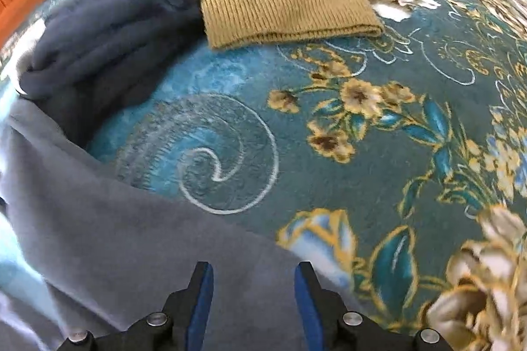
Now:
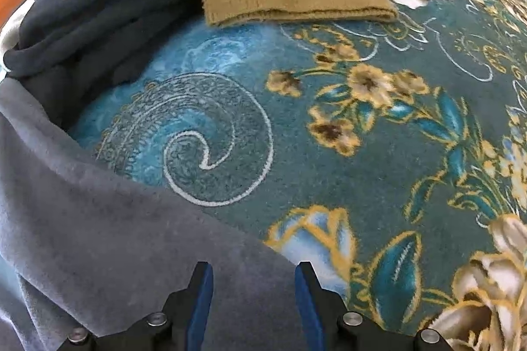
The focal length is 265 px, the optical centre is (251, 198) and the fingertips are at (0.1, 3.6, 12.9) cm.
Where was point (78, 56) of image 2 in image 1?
[91, 79]
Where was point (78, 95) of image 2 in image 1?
[92, 116]
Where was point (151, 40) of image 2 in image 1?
[159, 64]
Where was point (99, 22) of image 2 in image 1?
[111, 47]
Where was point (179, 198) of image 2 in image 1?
[197, 208]
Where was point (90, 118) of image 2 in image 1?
[104, 138]
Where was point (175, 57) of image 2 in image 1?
[182, 80]
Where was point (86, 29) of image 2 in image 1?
[99, 53]
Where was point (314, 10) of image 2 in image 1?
[307, 30]
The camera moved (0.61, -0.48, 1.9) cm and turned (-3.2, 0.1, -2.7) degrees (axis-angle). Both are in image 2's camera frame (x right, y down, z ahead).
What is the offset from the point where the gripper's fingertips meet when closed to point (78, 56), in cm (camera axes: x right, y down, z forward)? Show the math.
In image 1: (91, 79)
Lens distortion: too large to triangulate
Estimated depth: about 17.9 cm
Right of the camera: about -16.0 cm
Down from the camera: about -13.1 cm
From the fingertips = (right, down, depth) - fingertips = (-16.0, -13.1, 17.9) - (0.1, 3.6, 12.9) = (-16.1, -16.7, 5.0) cm
Between the fingers? no
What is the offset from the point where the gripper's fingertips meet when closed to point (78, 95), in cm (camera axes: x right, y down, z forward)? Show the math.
In image 1: (92, 116)
Lens distortion: too large to triangulate
Estimated depth: about 19.3 cm
Right of the camera: about -16.0 cm
Down from the camera: about -9.5 cm
From the fingertips = (right, down, depth) - fingertips = (-16.0, -9.5, 19.3) - (0.1, 3.6, 12.9) = (-16.1, -13.1, 6.4) cm
Between the fingers? no
